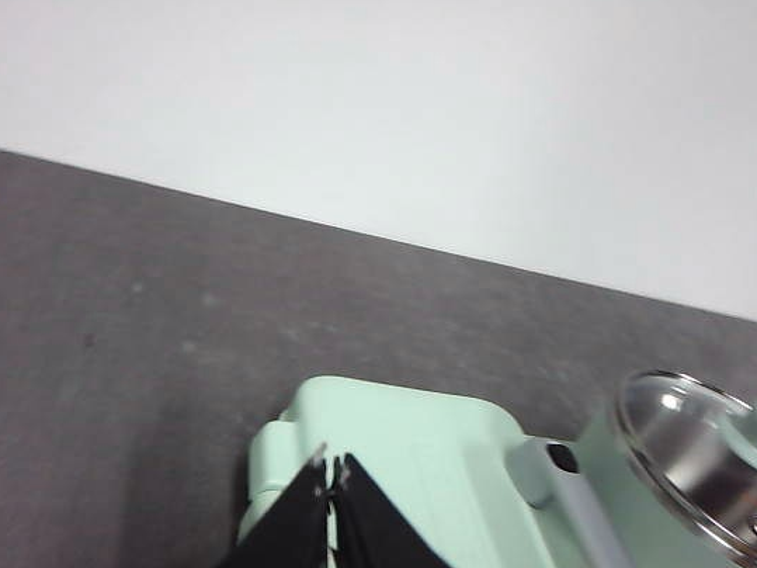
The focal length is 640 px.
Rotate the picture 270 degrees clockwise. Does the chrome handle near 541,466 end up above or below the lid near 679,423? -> below
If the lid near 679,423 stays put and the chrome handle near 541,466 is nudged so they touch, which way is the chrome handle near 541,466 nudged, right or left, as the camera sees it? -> right
